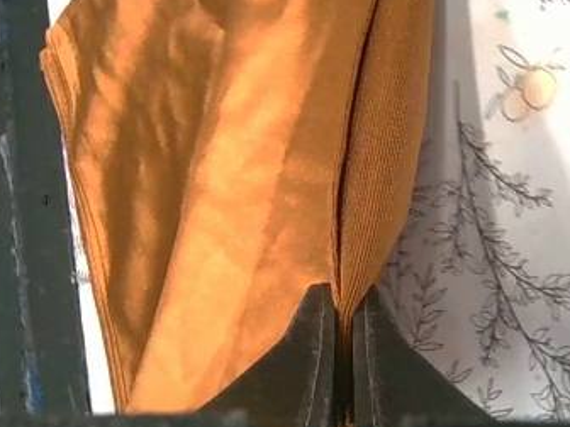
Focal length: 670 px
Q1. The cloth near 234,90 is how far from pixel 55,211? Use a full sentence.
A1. Measured in 3D, the distance from pixel 55,211 to the cloth near 234,90 is 0.21 metres.

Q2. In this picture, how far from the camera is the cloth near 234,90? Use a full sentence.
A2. The depth of the cloth near 234,90 is 0.20 metres.

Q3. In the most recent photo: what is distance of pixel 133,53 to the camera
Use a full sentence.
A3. Relative to the camera, pixel 133,53 sits at a depth of 0.27 metres.

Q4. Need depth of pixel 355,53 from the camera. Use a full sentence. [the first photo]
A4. From the lens, pixel 355,53 is about 0.17 metres away.

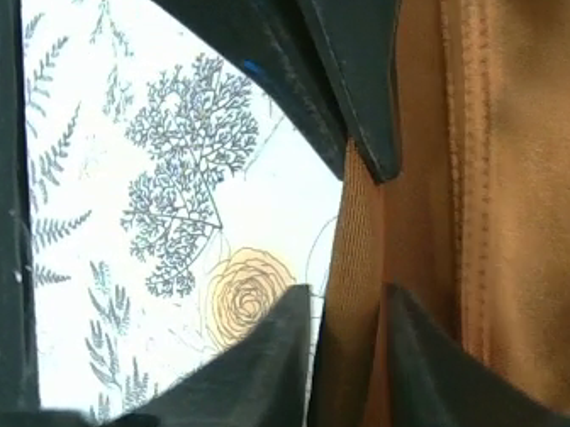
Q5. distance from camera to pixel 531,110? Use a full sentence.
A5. The distance from the camera to pixel 531,110 is 0.17 metres.

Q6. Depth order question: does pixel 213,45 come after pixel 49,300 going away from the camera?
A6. nope

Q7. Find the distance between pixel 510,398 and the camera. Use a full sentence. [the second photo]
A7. Measured from the camera, pixel 510,398 is 0.08 metres away.

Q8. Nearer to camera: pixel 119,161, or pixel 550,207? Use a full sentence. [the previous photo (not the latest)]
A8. Checking pixel 119,161 against pixel 550,207, the one with less depth is pixel 550,207.

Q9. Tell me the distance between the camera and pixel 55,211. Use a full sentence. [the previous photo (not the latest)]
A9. Pixel 55,211 is at a depth of 0.38 metres.

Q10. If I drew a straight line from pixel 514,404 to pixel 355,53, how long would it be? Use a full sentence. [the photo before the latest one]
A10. The distance separating pixel 514,404 and pixel 355,53 is roughly 0.10 metres.

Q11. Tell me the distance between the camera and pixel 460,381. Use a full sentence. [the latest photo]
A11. Along the camera's viewing axis, pixel 460,381 is 0.09 metres out.

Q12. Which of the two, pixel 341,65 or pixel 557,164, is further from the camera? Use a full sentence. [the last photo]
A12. Ranking pixel 341,65 and pixel 557,164 by depth, the farther comes out as pixel 557,164.

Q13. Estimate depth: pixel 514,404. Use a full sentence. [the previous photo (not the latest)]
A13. The image puts pixel 514,404 at a depth of 0.17 metres.

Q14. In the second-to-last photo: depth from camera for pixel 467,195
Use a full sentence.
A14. The image puts pixel 467,195 at a depth of 0.18 metres.

